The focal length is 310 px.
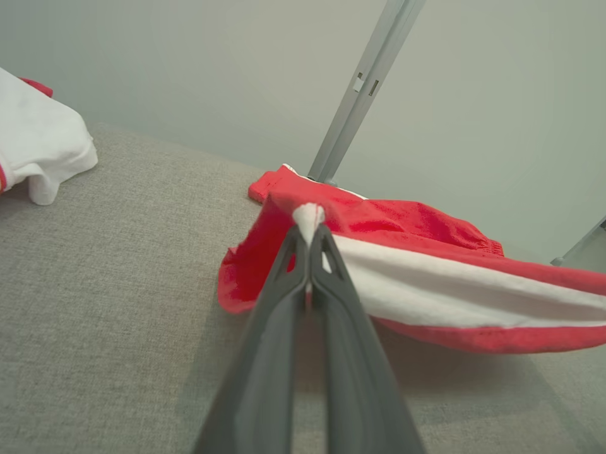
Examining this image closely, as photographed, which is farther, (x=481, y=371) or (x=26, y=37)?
(x=26, y=37)

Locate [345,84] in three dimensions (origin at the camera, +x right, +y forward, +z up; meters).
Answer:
(0.092, 0.653, 0.308)

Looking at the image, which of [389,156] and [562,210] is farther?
[562,210]

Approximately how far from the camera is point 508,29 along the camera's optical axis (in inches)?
24.86

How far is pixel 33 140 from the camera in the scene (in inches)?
8.14

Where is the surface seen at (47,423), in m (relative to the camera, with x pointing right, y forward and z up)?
(-0.110, 0.128, -0.085)

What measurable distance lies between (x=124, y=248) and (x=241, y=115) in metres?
0.517

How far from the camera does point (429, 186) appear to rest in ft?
2.813

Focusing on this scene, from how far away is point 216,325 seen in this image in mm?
194

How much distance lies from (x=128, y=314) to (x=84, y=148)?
15.5 centimetres

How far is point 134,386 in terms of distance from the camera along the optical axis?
0.152 meters

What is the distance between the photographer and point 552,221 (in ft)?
3.311

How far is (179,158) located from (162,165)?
3.5 centimetres

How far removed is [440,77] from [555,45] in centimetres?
27.5

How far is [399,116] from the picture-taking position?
72.2cm

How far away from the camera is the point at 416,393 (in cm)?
21.5

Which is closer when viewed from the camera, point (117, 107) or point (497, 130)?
point (117, 107)

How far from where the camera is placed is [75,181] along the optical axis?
0.791 ft

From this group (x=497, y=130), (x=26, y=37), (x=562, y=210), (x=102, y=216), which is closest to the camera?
(x=102, y=216)

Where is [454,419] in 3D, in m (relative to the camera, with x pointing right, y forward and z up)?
(0.103, 0.211, -0.132)

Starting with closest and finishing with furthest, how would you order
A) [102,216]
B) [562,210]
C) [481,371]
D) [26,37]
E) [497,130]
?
[102,216] → [481,371] → [26,37] → [497,130] → [562,210]

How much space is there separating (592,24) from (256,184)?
2.832 ft

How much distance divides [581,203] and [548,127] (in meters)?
0.368
